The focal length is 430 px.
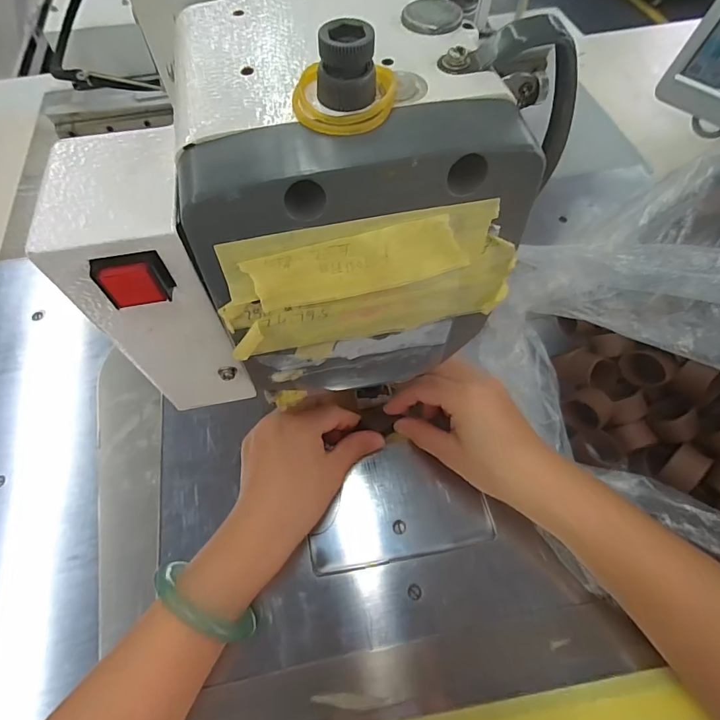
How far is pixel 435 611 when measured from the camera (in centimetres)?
29.6

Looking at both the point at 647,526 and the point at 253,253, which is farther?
the point at 647,526

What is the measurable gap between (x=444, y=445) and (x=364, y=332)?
0.151 metres

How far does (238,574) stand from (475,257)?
22.1 cm

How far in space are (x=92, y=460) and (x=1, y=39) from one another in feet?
3.608

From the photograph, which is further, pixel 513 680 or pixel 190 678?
pixel 513 680

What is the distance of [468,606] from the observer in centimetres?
29.9

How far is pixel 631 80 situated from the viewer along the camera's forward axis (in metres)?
0.549

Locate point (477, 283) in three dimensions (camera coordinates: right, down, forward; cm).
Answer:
(4.3, -3.0, 16.1)

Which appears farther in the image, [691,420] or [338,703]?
[691,420]

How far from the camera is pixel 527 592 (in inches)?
11.80

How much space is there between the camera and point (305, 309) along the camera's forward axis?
6.01 inches

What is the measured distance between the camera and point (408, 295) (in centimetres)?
15.8

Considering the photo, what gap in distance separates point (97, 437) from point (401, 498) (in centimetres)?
28.6

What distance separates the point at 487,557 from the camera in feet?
1.011

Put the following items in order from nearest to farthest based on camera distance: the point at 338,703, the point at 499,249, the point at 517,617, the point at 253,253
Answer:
the point at 253,253 < the point at 499,249 < the point at 338,703 < the point at 517,617

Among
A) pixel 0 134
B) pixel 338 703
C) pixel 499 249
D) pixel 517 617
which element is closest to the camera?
pixel 499 249

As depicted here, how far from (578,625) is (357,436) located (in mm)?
186

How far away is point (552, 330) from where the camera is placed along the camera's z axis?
1.199 ft

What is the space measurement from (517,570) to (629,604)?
6.2cm

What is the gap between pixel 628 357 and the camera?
32.3 centimetres

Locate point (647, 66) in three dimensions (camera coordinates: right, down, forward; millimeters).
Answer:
(370, -383, 551)

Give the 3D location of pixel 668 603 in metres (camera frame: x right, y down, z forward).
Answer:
(0.171, 0.134, 0.261)
